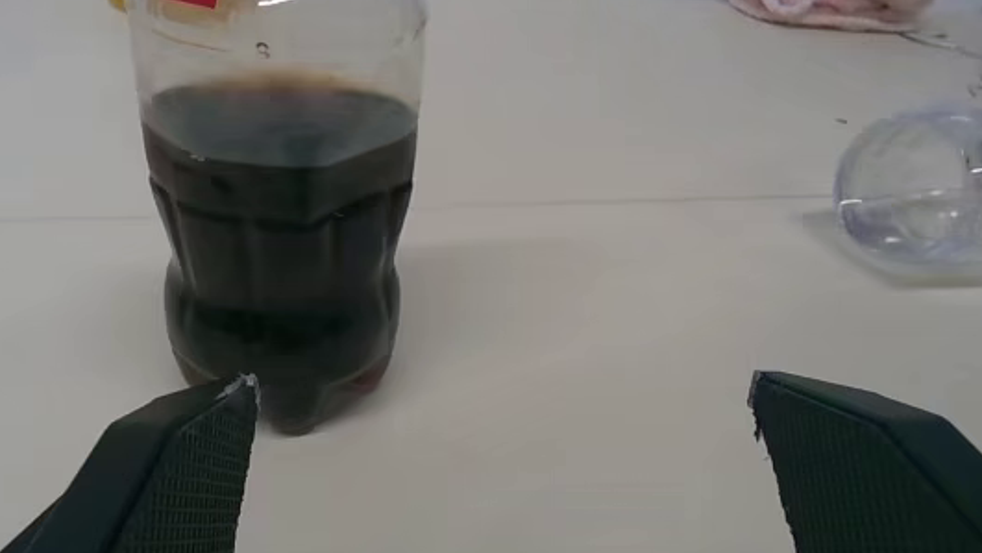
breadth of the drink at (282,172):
5cm
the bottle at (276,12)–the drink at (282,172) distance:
3cm
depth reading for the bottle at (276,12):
14cm
